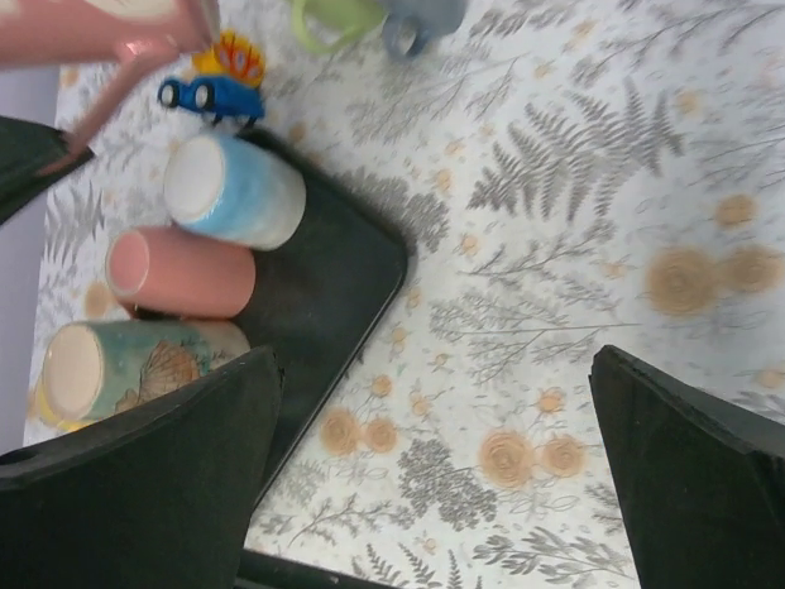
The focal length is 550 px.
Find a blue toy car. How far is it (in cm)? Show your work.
Location: (214, 96)
Edges: (158, 96), (261, 101)
Size in the image = sqrt((261 - 158)**2 + (101 - 96)**2) = 103 px
True size ~ 9.8 cm
Depth = focal length * true size / size in the image = 550 * 9.8 / 103 = 52.3 cm
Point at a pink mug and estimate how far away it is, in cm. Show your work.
Location: (181, 273)
Edges: (173, 314), (186, 232)
Size in the image = sqrt((186 - 173)**2 + (314 - 232)**2) = 83 px
True size ~ 7.0 cm
Depth = focal length * true size / size in the image = 550 * 7.0 / 83 = 46.4 cm
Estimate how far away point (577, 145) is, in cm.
39.6
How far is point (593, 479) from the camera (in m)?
0.368
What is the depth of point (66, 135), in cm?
21.3
